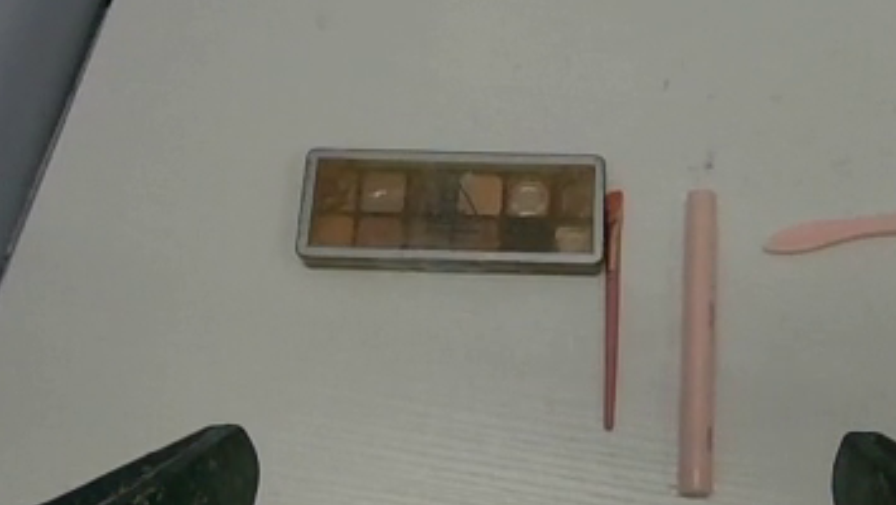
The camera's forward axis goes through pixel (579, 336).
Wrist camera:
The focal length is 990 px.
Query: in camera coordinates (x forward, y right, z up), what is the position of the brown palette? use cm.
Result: (41.9, -5.4, 5.5)
